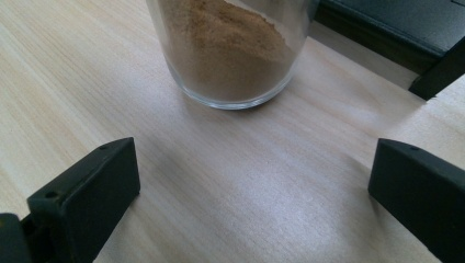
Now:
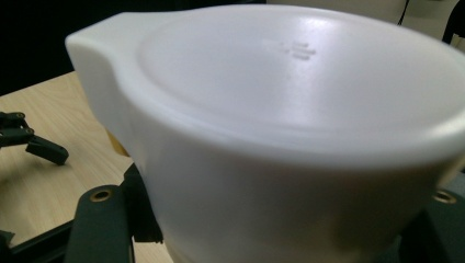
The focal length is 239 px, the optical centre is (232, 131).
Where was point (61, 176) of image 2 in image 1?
out of view
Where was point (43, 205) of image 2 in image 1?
out of view
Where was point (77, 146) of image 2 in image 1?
out of view
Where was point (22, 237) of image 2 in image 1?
out of view
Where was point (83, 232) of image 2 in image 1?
on the gripper
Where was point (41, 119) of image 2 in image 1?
out of view
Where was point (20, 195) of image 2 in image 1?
out of view
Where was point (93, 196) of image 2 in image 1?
on the gripper
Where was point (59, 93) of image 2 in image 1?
out of view
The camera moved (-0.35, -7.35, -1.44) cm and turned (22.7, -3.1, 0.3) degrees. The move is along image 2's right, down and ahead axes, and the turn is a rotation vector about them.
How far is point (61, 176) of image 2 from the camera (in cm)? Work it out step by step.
In image 1: out of view, so can't triangulate
Depth by eye ≈ 24.0 cm
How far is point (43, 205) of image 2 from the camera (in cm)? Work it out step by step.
In image 1: out of view, so can't triangulate
Depth by eye ≈ 21.4 cm
